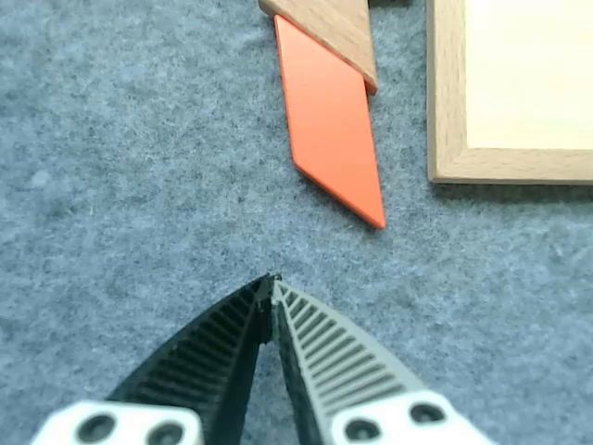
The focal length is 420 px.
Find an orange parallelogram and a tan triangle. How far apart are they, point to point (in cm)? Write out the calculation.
Orange parallelogram: at (330, 130), depth ≈ 12.8 cm
Tan triangle: at (338, 23), depth ≈ 13.1 cm
Gap in the image plane ≈ 3.4 cm
Depth gap = 13.1 - 12.8 = 0.3 cm
Total distance = √(gap in the image plane² + depth gap²) = √(3.4² + 0.3²) = 3.4 cm
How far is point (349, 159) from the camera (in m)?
0.127
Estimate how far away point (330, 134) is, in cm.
12.8
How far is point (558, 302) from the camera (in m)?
0.132
